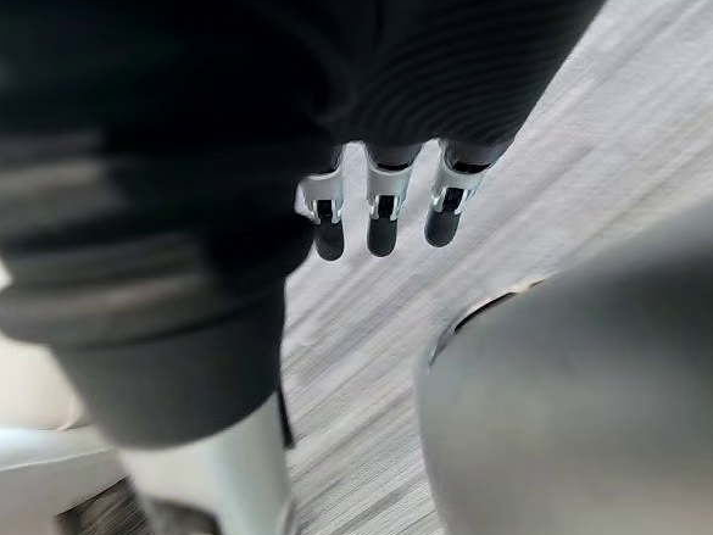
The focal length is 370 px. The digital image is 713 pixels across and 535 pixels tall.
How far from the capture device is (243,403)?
62mm

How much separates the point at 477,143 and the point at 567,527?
121mm

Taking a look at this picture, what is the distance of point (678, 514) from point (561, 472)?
0.03 metres

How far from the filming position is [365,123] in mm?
66

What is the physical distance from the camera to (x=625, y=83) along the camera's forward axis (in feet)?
1.71

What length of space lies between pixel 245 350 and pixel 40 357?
23.45 inches

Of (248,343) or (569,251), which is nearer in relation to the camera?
(248,343)

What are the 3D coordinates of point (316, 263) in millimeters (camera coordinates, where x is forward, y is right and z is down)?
(719, -80, -7)

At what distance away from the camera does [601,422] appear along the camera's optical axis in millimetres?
105

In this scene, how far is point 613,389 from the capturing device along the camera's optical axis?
108 mm

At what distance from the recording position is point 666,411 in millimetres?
96

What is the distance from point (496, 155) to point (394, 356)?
1.802 ft

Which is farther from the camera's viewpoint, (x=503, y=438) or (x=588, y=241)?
(x=588, y=241)

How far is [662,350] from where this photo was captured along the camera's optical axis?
4.22 inches

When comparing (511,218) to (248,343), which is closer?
(248,343)

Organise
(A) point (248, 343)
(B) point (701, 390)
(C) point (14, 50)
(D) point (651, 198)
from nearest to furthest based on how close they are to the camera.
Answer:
(C) point (14, 50), (A) point (248, 343), (B) point (701, 390), (D) point (651, 198)

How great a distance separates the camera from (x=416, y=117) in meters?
0.07

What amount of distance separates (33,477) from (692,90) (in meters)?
1.01

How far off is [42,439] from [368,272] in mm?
512

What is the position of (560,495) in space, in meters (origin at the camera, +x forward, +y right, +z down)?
(0.106, 0.059, 0.067)

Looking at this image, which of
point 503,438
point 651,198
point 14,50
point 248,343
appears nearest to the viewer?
point 14,50

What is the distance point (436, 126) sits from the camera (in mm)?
72

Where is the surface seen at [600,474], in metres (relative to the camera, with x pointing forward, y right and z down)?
(0.099, 0.067, 0.057)
